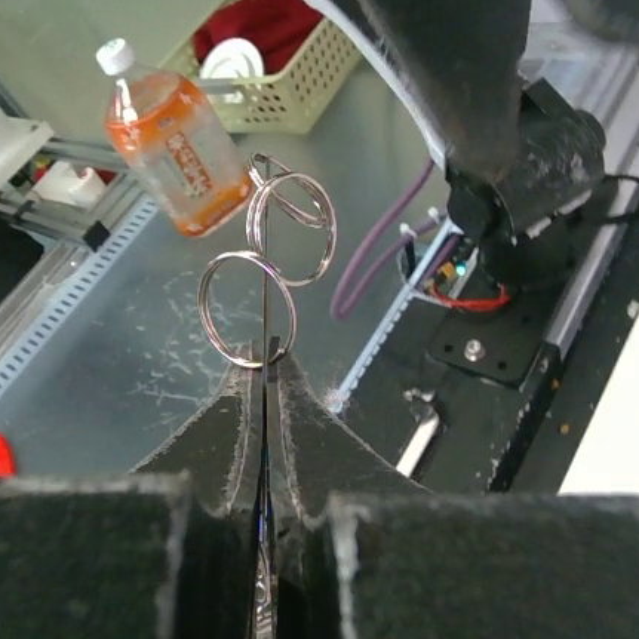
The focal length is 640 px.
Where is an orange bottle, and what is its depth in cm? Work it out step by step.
Position in the image: (172, 143)
Edges: (102, 47), (232, 214)
Size in pixels = √((232 − 102)² + (214 − 47)²) = 212 px
True size ≈ 19.8 cm
Depth = focal length × true size ÷ size in pixels = 640 × 19.8 ÷ 212 = 59.8 cm
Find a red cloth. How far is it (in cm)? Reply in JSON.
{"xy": [269, 20], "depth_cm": 79.1}
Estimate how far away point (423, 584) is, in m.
0.030
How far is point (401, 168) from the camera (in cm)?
60.9
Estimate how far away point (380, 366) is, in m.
0.478
